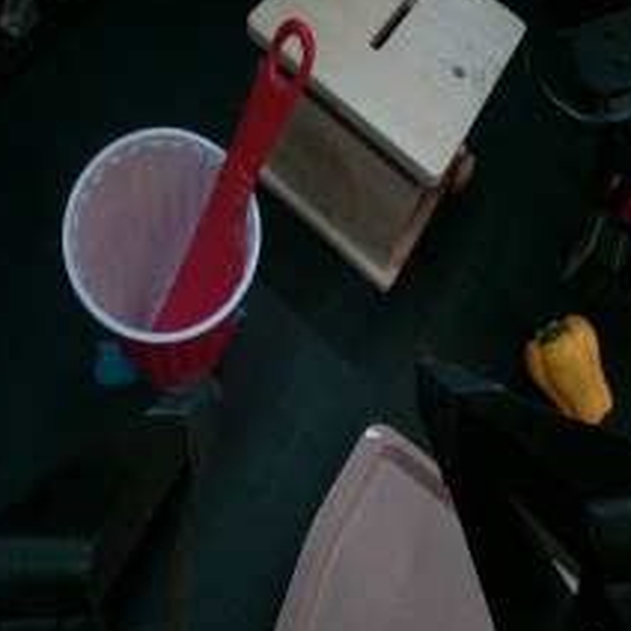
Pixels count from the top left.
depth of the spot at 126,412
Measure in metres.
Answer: 0.305
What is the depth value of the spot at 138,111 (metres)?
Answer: 0.397
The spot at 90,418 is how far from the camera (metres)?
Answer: 0.300
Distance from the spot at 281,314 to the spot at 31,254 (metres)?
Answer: 0.188
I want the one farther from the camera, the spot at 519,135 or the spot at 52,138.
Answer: spot at 519,135
